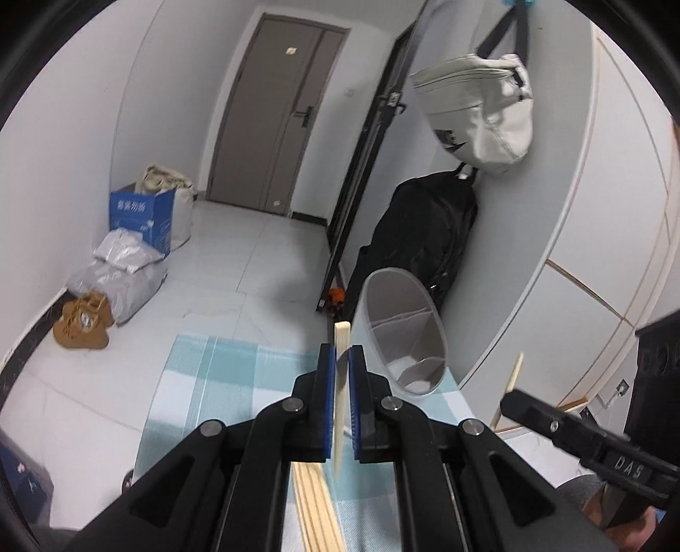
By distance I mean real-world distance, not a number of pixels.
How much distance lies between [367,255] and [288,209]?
6.411 ft

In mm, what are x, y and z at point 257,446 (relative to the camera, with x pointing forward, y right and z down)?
(61, -23, 43)

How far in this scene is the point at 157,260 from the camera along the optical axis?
3.162 feet

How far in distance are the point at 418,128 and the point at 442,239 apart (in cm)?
68.7

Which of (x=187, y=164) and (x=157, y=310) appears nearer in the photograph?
(x=157, y=310)

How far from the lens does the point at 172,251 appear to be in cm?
127.0

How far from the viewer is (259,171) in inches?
85.82

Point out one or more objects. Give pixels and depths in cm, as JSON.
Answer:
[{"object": "blue cardboard box", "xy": [143, 219], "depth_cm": 92.0}]

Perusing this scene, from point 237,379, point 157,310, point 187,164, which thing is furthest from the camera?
point 187,164

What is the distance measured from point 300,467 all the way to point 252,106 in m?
2.556

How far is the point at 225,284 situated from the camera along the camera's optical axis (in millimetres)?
1199

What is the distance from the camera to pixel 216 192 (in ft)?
7.279

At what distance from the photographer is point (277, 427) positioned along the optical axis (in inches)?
2.77

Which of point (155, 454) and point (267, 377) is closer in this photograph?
point (155, 454)

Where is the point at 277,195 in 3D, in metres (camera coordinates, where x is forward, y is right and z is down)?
(2.320, -0.582, -0.904)

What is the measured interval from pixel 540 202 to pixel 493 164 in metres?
0.106

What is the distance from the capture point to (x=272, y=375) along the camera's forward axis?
328 millimetres

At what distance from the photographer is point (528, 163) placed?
0.346 meters
